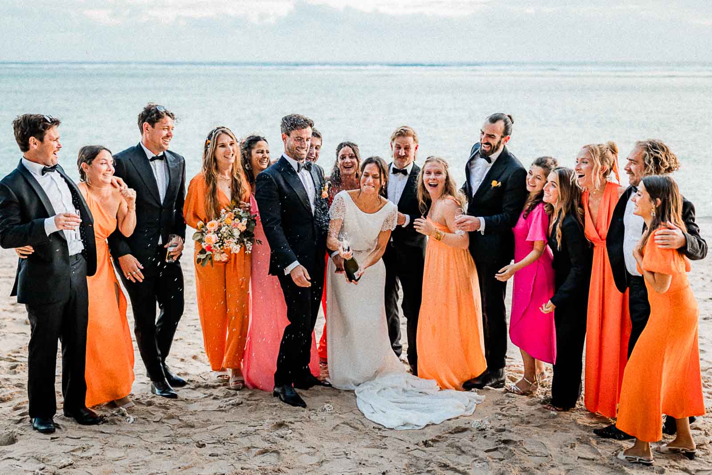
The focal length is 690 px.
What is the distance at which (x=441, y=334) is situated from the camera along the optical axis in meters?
5.95

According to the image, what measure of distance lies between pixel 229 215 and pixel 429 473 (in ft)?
8.40

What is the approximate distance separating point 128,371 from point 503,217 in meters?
3.30

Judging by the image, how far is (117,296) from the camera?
5668 millimetres

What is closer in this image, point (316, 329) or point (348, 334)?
point (348, 334)

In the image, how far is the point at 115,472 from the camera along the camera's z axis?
4.55 m

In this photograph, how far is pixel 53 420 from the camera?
518 cm

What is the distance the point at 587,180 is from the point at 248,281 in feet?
9.63

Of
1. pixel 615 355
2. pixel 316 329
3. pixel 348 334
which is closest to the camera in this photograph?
pixel 615 355

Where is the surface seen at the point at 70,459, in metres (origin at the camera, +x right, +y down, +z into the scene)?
(-1.91, 1.49, 4.65)

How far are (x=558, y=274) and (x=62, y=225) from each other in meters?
3.70

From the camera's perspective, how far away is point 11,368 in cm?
655

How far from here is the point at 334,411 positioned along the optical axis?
5.57 metres

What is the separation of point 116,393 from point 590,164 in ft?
13.4

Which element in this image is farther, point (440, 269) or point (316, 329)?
point (316, 329)

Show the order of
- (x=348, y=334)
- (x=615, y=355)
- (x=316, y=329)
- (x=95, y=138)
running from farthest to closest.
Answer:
(x=95, y=138)
(x=316, y=329)
(x=348, y=334)
(x=615, y=355)

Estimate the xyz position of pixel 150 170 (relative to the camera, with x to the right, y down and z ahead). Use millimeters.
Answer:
(-1682, -549, 5676)

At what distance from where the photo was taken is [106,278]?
540 centimetres

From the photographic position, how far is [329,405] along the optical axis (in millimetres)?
5598

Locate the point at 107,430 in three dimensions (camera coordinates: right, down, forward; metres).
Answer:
(-1.85, 1.43, 5.17)

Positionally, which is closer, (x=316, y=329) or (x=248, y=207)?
(x=248, y=207)

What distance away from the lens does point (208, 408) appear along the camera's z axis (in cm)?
567

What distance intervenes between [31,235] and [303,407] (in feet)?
7.97
